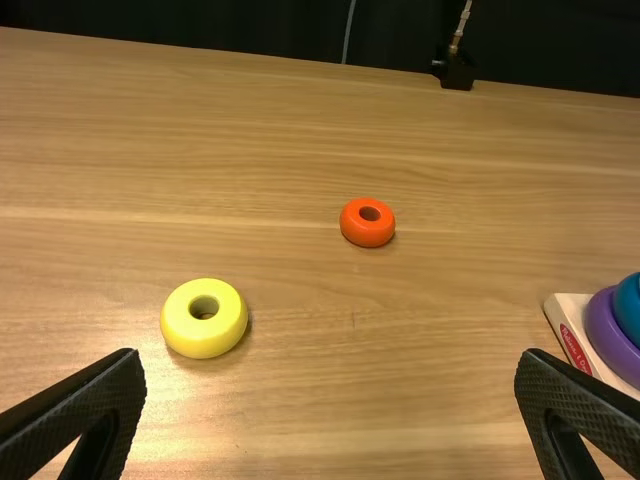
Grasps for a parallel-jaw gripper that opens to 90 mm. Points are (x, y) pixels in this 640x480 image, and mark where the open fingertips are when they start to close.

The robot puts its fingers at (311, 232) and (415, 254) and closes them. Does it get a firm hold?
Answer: No

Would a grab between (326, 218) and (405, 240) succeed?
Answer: Yes

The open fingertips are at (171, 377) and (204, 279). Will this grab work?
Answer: Yes

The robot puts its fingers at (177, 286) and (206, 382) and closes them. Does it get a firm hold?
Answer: Yes

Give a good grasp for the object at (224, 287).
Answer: [[143, 336], [263, 315]]

